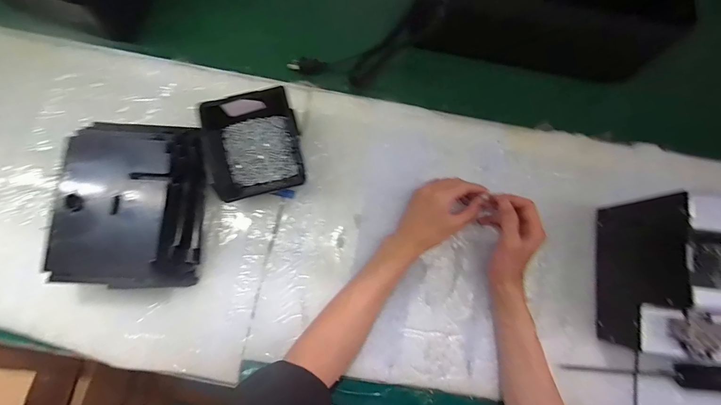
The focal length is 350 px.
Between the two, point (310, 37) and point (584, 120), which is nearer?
point (310, 37)

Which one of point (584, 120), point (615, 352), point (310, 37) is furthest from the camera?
point (584, 120)

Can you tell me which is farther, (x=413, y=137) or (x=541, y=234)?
(x=413, y=137)

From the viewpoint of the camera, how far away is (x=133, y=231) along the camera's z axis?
0.415 metres

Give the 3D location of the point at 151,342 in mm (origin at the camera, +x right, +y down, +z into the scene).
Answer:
(-270, 180, 454)

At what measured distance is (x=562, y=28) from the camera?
77.2 centimetres

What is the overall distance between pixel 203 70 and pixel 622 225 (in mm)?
629

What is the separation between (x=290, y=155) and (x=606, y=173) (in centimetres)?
45.5

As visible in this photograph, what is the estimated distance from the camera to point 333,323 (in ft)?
1.446

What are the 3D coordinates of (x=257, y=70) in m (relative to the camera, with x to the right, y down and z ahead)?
(-0.198, -0.252, 0.674)

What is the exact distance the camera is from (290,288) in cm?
48.0

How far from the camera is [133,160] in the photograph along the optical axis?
43.1cm

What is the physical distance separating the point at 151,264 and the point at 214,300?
3.77 inches

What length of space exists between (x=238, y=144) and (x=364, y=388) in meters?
0.376

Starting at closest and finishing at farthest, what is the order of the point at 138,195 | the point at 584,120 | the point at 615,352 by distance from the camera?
1. the point at 138,195
2. the point at 615,352
3. the point at 584,120

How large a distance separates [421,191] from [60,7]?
0.599 meters

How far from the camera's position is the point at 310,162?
0.501 meters

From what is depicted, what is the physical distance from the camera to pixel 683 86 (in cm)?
75.3

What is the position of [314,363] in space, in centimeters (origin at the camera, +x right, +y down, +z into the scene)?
(-5.6, 19.6, 42.7)

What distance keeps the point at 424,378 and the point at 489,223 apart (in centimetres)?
22.8

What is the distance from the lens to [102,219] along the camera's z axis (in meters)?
0.412

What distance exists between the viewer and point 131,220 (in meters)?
0.417

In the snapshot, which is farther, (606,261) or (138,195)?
(606,261)
